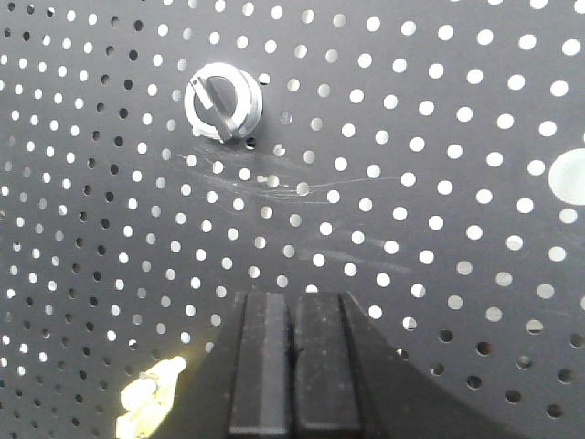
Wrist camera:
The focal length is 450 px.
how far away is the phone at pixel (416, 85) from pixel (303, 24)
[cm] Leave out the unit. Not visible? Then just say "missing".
missing
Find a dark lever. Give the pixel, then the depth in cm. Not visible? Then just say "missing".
(222, 101), 22.8 centimeters
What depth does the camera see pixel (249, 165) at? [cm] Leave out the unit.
23.8
